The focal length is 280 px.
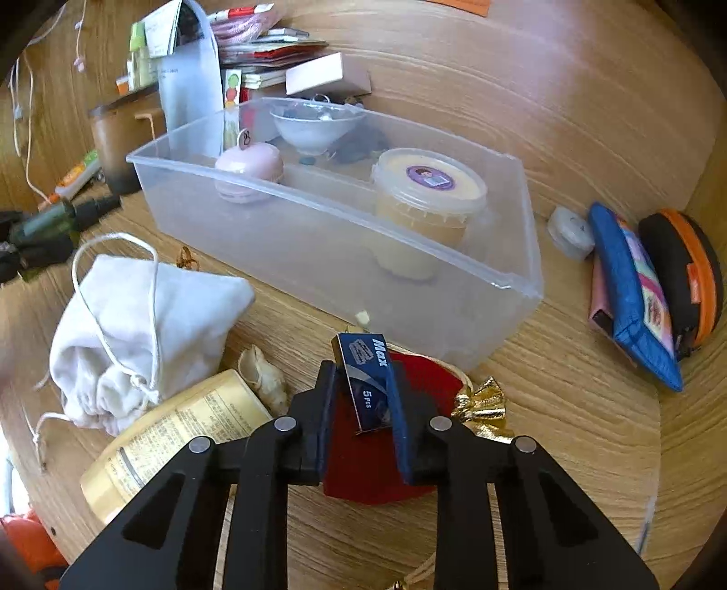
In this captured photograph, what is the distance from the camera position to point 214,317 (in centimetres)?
10.4

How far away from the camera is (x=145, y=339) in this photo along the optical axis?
0.081 metres

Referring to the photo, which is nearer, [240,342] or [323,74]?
[240,342]

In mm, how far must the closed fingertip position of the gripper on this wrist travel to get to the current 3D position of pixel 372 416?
25

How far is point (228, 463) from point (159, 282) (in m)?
0.075

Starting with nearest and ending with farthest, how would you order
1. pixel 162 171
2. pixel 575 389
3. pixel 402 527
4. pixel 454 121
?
pixel 402 527 < pixel 162 171 < pixel 575 389 < pixel 454 121

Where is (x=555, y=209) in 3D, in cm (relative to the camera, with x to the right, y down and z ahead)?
(23.9, -11.4, 26.8)

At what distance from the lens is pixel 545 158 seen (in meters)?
0.234

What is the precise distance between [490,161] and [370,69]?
7.79 inches

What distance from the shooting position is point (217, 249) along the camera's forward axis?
0.544ft

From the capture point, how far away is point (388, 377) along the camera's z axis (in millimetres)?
107

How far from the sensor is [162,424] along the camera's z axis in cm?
8.6

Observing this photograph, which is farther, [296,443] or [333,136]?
[333,136]

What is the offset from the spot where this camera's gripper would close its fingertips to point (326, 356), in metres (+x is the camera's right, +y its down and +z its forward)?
(-0.018, -0.008, 0.016)

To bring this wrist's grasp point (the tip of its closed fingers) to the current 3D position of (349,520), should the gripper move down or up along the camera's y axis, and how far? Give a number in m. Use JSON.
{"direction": "down", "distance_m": 0.059}

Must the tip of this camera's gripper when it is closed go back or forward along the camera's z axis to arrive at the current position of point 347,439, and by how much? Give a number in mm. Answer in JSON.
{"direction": "back", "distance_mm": 25}

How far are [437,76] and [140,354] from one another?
350mm

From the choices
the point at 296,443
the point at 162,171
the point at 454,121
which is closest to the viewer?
the point at 296,443

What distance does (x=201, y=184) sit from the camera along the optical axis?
0.391 ft

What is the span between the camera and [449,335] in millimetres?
125

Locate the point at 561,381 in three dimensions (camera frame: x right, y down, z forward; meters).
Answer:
(0.139, 0.054, 0.151)

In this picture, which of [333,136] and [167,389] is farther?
[333,136]

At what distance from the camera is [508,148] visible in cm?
25.1

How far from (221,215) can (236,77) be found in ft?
0.685

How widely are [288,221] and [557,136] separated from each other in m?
0.303

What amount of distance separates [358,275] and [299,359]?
5.5cm

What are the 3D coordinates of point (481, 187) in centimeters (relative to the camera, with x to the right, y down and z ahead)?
(7.2, -6.7, 14.3)
